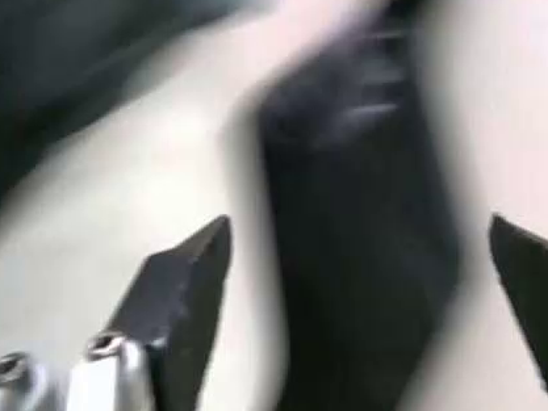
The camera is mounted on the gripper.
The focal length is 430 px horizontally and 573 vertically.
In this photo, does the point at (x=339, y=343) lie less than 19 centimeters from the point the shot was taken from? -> nope
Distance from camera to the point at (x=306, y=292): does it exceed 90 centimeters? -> nope
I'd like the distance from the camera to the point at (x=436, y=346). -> 32.0 centimeters
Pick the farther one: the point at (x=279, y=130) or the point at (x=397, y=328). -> the point at (x=279, y=130)
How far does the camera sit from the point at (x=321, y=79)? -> 43.7 centimeters
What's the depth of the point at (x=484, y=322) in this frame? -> 30.7 centimeters
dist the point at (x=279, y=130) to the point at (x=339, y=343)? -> 18.8 centimeters
